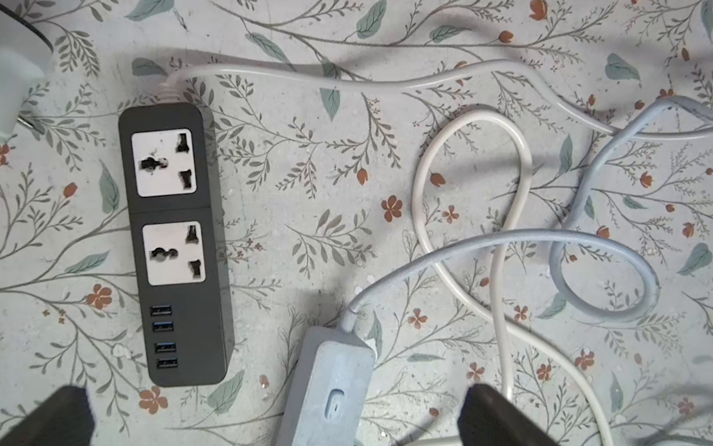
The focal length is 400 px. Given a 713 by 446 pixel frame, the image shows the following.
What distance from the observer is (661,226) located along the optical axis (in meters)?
0.350

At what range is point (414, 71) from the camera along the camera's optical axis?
0.278m

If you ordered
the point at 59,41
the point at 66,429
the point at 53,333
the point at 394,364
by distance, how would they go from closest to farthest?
the point at 66,429
the point at 59,41
the point at 53,333
the point at 394,364

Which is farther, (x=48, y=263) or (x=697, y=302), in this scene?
(x=697, y=302)

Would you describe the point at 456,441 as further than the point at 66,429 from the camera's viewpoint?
Yes

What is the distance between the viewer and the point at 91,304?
0.786ft

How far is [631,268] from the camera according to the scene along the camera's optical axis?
0.349 m

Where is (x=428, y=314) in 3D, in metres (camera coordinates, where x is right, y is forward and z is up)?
(0.048, 0.308, -0.060)

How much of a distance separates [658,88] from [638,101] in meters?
0.018

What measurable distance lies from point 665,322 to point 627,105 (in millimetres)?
160

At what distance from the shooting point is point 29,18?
203 mm

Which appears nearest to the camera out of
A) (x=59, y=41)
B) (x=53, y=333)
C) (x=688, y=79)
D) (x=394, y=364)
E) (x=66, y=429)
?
(x=66, y=429)

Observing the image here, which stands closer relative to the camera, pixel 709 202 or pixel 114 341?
pixel 114 341

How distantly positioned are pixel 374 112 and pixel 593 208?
0.593ft

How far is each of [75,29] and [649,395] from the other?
485 millimetres

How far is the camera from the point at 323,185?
272 mm

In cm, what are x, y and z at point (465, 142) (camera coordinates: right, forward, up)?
(7.4, 29.6, 5.5)

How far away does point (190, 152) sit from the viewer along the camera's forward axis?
0.677 feet

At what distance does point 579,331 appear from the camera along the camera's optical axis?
34.4cm

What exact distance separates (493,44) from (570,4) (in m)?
0.065

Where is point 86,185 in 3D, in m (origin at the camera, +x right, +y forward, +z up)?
(-0.172, 0.228, 0.022)

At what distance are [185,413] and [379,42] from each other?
10.67 inches

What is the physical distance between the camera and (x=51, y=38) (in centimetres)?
20.9
